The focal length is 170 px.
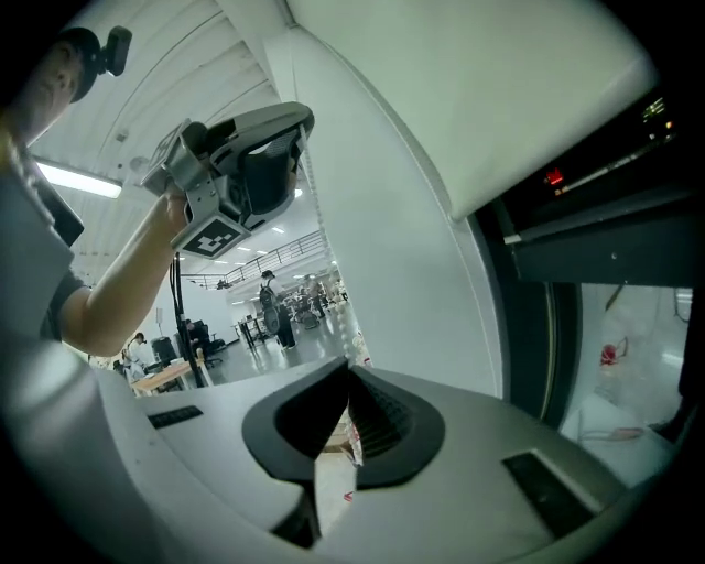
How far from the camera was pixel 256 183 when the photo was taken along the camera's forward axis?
0.14 meters

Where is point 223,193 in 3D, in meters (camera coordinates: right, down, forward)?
(-0.104, -0.073, 0.109)

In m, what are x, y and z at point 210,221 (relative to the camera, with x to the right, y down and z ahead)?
(-0.118, -0.051, 0.114)

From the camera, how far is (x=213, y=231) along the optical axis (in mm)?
127

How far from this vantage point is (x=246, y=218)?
0.15 metres

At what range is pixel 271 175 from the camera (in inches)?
5.78

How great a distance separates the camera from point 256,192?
14.7 centimetres

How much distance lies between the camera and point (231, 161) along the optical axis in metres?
0.12

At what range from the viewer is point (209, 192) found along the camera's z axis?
0.10m

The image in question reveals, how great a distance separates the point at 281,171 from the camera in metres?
0.15

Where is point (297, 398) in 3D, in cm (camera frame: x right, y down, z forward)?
(-2.2, 5.1, 6.2)

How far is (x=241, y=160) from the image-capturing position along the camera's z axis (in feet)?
0.42
